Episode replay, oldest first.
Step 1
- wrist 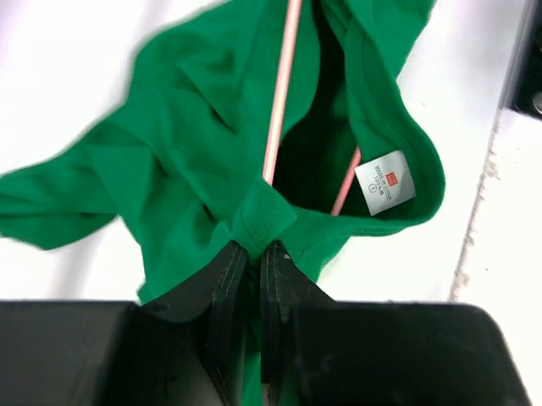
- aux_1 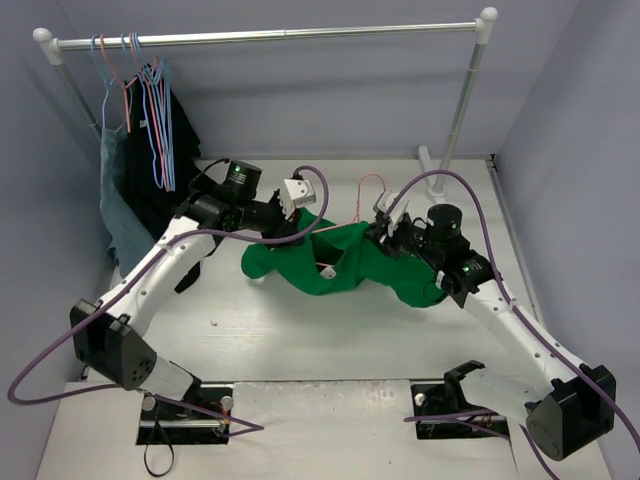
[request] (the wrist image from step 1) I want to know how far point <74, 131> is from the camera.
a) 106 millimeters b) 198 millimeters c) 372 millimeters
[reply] c
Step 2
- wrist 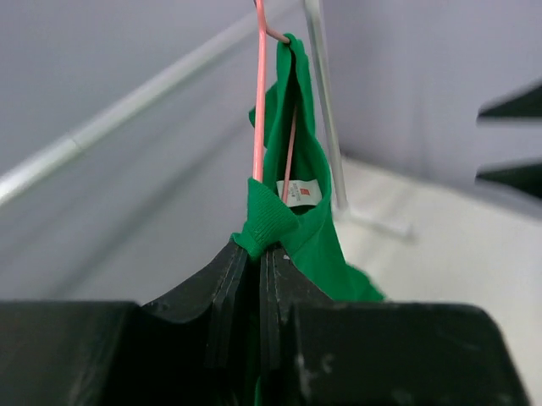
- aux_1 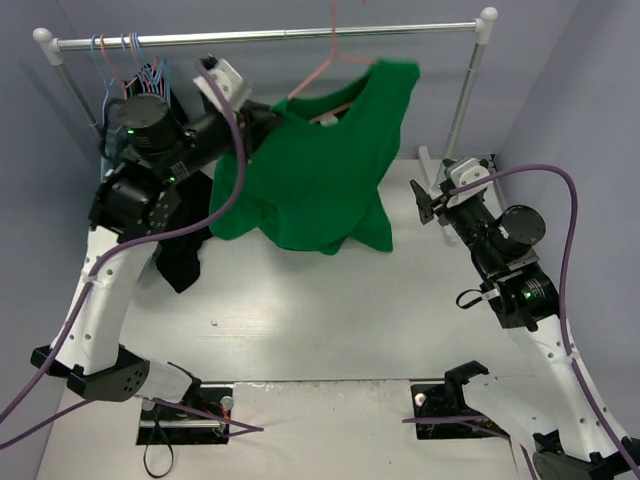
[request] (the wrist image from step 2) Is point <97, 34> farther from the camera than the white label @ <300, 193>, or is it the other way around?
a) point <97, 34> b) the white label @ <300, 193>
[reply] a
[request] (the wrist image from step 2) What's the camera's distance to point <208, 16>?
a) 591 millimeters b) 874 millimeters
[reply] a
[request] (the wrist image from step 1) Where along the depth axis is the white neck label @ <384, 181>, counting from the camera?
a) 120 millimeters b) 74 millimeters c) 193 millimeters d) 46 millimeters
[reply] c
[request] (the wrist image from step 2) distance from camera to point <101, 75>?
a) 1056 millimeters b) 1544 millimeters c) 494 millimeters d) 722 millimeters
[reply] c
